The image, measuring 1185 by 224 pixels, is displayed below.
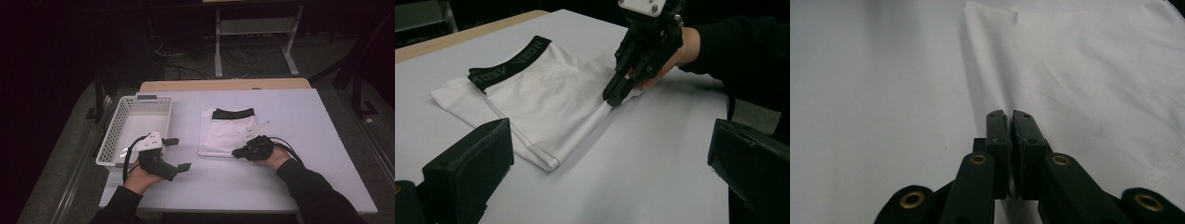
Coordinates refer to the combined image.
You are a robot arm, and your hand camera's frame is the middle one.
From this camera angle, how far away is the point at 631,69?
297 mm

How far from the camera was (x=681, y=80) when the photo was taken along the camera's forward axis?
0.397 metres

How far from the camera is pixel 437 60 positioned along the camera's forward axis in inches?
13.62

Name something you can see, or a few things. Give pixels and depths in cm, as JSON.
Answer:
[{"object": "folded white underwear", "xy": [534, 100], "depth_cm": 29.6}]

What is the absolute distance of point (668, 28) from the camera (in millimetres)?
253

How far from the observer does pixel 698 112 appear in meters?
0.329

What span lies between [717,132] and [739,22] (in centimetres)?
32.9

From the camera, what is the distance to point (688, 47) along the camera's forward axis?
0.301 meters

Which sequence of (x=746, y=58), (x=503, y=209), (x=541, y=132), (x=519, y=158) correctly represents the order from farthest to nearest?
(x=746, y=58) → (x=541, y=132) → (x=519, y=158) → (x=503, y=209)

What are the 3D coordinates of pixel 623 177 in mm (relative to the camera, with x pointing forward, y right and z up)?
(224, 33, -73)

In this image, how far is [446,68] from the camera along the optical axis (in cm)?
33.1

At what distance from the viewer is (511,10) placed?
7.425 ft

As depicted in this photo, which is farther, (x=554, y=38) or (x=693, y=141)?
(x=554, y=38)

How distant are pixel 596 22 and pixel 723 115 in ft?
1.360

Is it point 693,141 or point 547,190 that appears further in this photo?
point 693,141

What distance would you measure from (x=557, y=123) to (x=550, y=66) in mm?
138

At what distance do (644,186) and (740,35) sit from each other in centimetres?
27.9

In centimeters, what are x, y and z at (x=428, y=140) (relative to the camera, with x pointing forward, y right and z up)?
(22.8, -18.7, -3.2)
